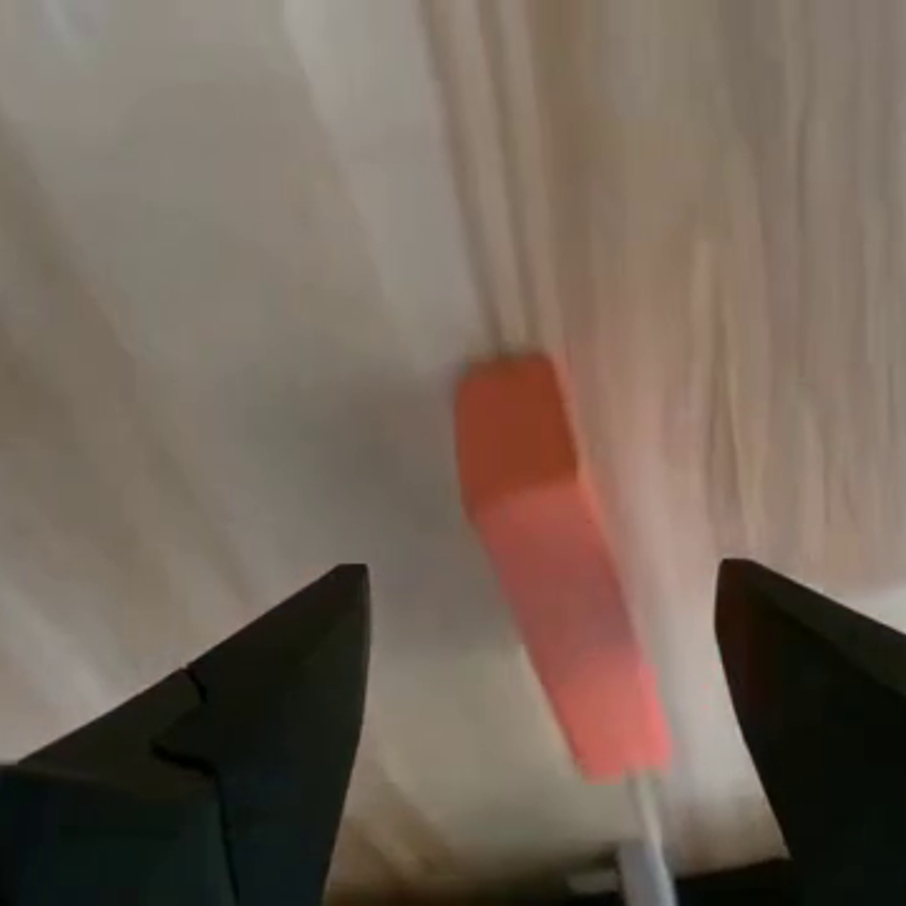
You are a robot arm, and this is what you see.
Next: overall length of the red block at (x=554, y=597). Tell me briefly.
Approximately 0.068 m.
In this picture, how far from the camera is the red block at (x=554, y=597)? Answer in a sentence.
It's roughly 0.107 m from the lens.
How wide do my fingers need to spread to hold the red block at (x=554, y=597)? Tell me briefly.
Probably around 0.014 m.
